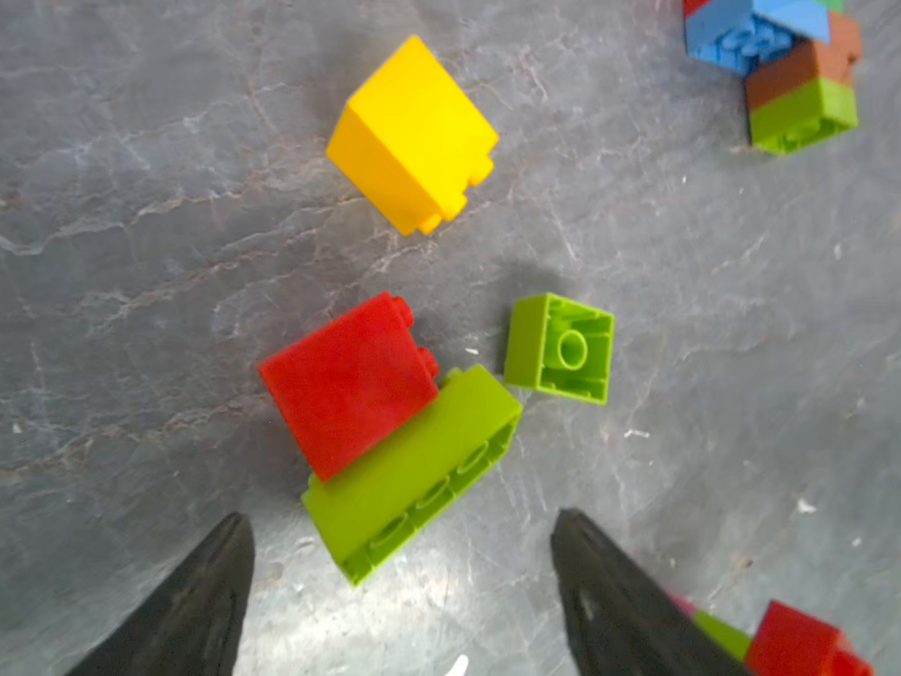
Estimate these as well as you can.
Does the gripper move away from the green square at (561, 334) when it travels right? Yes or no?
No
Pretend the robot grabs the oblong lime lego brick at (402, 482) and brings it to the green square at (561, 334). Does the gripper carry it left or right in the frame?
Right
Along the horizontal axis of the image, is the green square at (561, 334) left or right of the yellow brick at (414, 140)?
Right
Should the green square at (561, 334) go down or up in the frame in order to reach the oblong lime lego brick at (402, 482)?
Down
